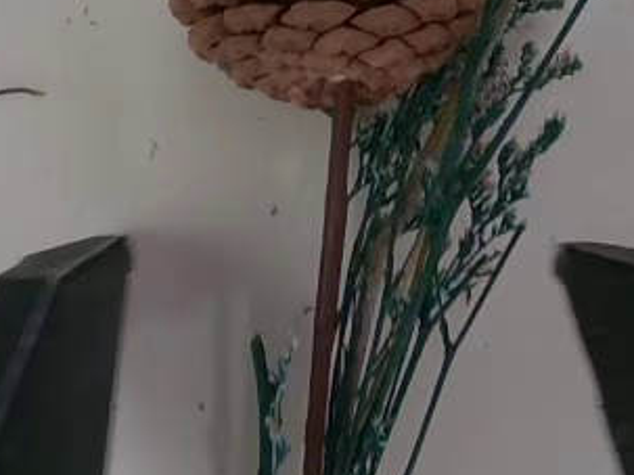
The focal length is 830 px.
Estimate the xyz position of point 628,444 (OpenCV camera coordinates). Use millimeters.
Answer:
(33, 22, 91)

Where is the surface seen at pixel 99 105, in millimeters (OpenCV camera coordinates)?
(-31, -19, 117)

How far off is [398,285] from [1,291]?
0.064 meters

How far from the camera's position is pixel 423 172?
0.123 m

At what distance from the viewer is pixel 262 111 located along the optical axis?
123 millimetres

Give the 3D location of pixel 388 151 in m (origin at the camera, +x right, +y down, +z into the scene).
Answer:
(0.010, -0.013, 0.121)

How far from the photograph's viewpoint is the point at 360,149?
0.124 meters

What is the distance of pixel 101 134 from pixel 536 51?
2.76 inches

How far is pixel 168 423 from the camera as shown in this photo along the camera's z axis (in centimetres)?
11.8

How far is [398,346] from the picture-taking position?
0.124m

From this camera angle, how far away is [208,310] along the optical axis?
12.0 centimetres

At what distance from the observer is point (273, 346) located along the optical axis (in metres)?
0.122

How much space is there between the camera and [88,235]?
116 millimetres

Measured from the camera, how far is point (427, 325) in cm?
12.8

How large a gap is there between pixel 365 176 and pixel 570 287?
34 mm

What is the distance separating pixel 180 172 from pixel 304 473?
46 millimetres

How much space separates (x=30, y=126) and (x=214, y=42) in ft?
0.097
